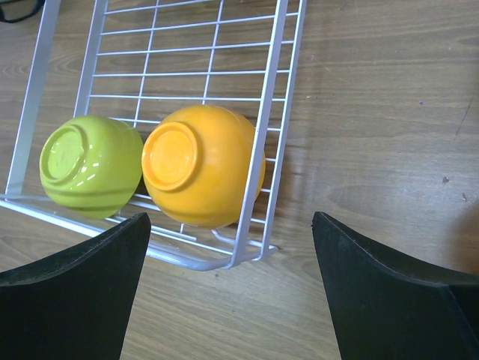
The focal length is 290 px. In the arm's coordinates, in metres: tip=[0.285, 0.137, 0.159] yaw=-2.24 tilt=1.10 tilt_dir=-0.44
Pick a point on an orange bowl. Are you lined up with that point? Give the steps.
Orange bowl: pixel (197, 154)
Spot straight below the gripper: (297, 226)
Gap right in the image: about -0.045 m
Gap up in the image: about 0.050 m
Image right, in the arm's axes = (cos(yaw), sin(yaw)) = (cos(-2.24), sin(-2.24)) = (-0.620, -0.784)
Image up, in the arm's axes = (-sin(yaw), cos(yaw)) = (0.784, -0.620)
Move = gap right * image right + gap up * image up = -0.045 * (-0.620, -0.784) + 0.050 * (0.784, -0.620) = (0.067, 0.004) m
Target = tip + move = (0.285, 0.137) + (0.067, 0.004) = (0.352, 0.141) m
Distance to move = sqrt(0.067^2 + 0.004^2) = 0.067 m
Lined up (within 0.02 m)? 0.067 >= 0.02, so no
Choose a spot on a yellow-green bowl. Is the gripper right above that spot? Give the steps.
Yellow-green bowl: pixel (90, 157)
Spot straight below the gripper: (297, 226)
Gap right in the image: about -0.161 m
Gap up in the image: about 0.063 m
Image right, in the arm's axes = (cos(yaw), sin(yaw)) = (cos(-2.24), sin(-2.24)) = (-0.620, -0.784)
Image up, in the arm's axes = (-sin(yaw), cos(yaw)) = (0.784, -0.620)
Move = gap right * image right + gap up * image up = -0.161 * (-0.620, -0.784) + 0.063 * (0.784, -0.620) = (0.149, 0.087) m
Target = tip + move = (0.285, 0.137) + (0.149, 0.087) = (0.434, 0.224) m
Distance to move = sqrt(0.149^2 + 0.087^2) = 0.173 m
Lined up (within 0.02 m)? 0.173 >= 0.02, so no
